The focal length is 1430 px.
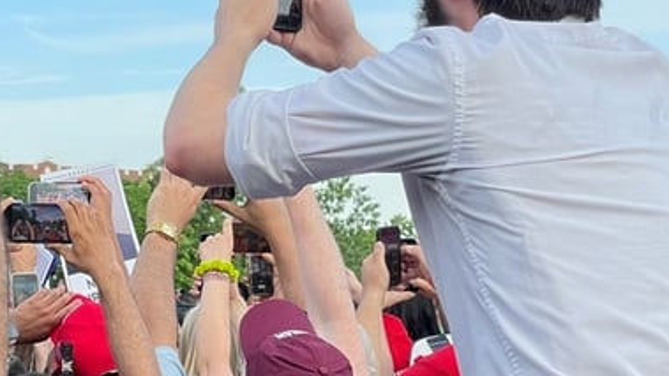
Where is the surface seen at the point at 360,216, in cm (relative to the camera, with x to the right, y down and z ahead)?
(86, 94, 4767)

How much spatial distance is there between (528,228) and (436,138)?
0.65ft

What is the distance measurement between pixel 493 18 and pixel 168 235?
276 cm

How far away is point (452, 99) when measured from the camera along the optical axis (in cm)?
224

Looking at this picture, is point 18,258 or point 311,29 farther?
point 18,258

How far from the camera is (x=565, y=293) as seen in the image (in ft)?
7.22

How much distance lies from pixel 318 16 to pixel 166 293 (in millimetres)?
2110

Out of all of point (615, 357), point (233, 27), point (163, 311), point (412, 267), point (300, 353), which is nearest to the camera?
point (615, 357)

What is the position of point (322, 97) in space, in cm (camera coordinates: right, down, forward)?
(-2, -14, 231)

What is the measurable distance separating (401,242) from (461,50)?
4903 millimetres

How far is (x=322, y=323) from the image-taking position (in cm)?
492

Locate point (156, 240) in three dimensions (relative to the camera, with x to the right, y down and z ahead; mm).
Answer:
(-619, 184, 4948)

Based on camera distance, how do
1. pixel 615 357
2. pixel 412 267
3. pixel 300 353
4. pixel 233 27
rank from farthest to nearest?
1. pixel 412 267
2. pixel 300 353
3. pixel 233 27
4. pixel 615 357

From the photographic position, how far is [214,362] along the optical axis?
5.71 metres

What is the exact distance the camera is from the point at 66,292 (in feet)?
17.9

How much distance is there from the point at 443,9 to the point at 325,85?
36 cm

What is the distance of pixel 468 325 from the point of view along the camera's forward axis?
7.56 feet

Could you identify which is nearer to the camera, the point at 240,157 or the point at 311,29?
the point at 240,157

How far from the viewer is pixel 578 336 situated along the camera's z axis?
2176 millimetres

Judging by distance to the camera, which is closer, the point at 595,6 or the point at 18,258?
the point at 595,6

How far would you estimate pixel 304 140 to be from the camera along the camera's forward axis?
2297mm

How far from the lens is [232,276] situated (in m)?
5.95

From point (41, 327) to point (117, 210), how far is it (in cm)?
205
